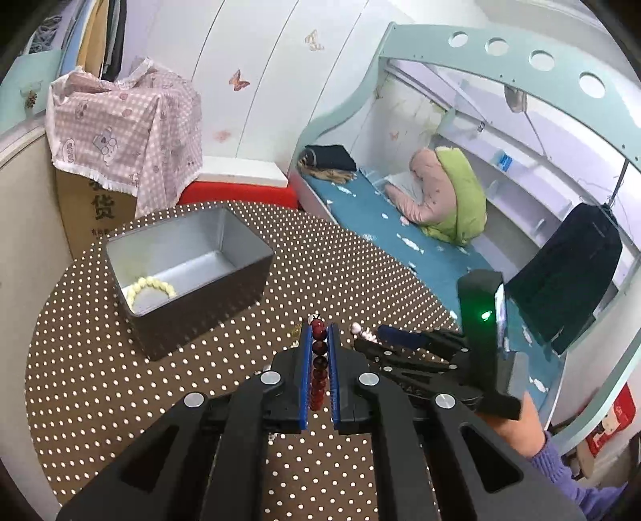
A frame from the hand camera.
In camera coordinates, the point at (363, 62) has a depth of one thousand one hundred ninety-six millimetres.
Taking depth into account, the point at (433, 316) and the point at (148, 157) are eight hundred six millimetres apart.
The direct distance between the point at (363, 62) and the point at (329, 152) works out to seven hundred seventeen millimetres.
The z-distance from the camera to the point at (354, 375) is eighty-five millimetres.
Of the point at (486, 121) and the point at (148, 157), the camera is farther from the point at (486, 121).
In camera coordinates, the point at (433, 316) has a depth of three hundred fifty-six millimetres.
